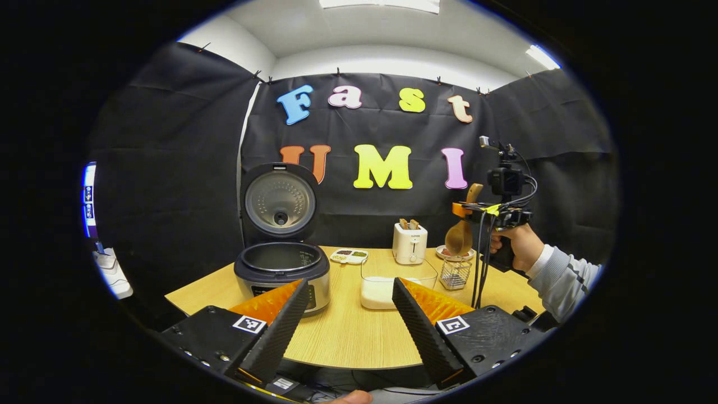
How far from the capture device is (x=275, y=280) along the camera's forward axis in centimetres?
27.6

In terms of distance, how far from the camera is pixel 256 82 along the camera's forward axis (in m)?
0.848

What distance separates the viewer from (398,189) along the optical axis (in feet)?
3.178

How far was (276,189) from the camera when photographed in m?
0.434

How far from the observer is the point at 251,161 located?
94.2 centimetres

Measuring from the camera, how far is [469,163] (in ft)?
3.070

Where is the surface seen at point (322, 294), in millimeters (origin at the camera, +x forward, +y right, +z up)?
(325, -74, -214)

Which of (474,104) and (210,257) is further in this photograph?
(474,104)

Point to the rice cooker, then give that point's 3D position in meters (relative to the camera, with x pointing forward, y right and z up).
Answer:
(280,272), at (0.299, -0.150, -0.152)

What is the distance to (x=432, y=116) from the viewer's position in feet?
3.072

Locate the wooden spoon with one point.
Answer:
(461, 236)

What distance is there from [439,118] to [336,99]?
0.668 metres

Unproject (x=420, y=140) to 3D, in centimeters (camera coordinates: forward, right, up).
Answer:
(95.2, 36.5, 42.3)

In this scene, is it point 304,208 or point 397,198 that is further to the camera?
point 397,198

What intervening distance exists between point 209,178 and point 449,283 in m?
1.209

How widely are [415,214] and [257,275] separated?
2.842 ft

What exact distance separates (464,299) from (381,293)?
0.247m

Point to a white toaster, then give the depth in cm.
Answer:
(410, 242), 64.3 cm

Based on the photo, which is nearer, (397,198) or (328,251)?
(328,251)

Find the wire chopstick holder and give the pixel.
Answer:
(454, 272)

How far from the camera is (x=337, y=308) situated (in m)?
0.369

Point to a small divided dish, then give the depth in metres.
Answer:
[348,256], 0.733 metres
